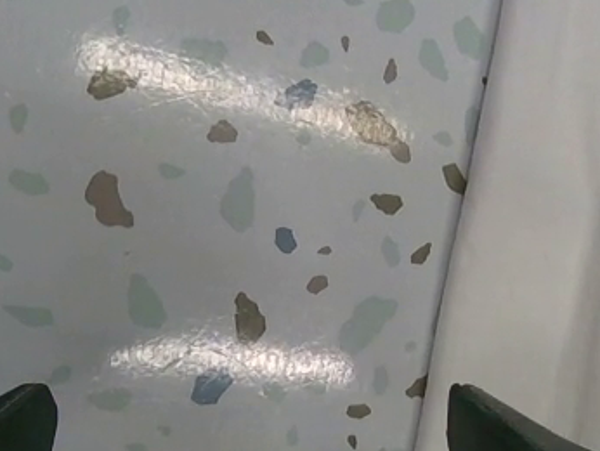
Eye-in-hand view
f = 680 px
Camera distance of the surface at <222, 193> in millimeters? Approximately 226 mm.
Does the gap between the lens and the surface at <510, 120> exceed 200 mm? (Y/N) Y.
does the surface at <191, 363> sit further than 100 mm away from the lens
(Y/N) Y.
Looking at this photo, what's the depth of the surface at <311, 179> in millimeters? Approximately 238 mm.
What depth would a depth sensor at the camera report for the surface at <181, 396> in millimeters? Approximately 227 mm.
